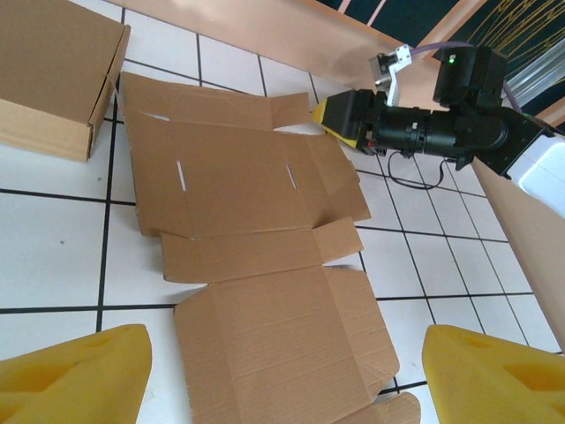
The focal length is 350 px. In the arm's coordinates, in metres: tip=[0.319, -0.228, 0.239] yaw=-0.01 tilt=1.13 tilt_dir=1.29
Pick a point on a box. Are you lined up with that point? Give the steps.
Box: at (250, 205)
Spot straight below the gripper: (129, 408)
Gap right in the picture ≈ 0.084 m
Gap up in the picture ≈ 0.212 m
Picture right, in the arm's axes = (cos(yaw), sin(yaw)) = (cos(-0.01), sin(-0.01)) = (1.000, -0.010)
Picture up, in the arm's axes = (-sin(yaw), cos(yaw)) = (0.010, 1.000)
Move = gap right * picture right + gap up * picture up = 0.084 * (1.000, -0.010) + 0.212 * (0.010, 1.000) = (0.086, 0.211) m
Target = tip + move = (0.319, -0.228) + (0.086, 0.211) = (0.405, -0.017) m
Length of the move = sqrt(0.086^2 + 0.211^2) = 0.228 m
Lined up (within 0.02 m)? 0.228 >= 0.02, so no
